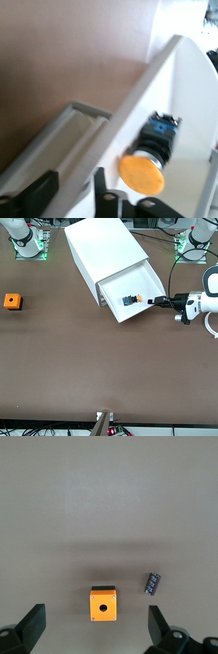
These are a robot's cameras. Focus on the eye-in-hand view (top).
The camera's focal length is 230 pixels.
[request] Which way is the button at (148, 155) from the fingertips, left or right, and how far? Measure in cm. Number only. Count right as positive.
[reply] 6.5
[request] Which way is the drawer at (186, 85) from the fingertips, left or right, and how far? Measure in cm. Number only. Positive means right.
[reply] 13.6
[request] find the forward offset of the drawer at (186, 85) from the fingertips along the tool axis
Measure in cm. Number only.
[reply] 13.2
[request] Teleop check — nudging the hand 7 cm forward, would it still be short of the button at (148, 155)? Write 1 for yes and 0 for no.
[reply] 0
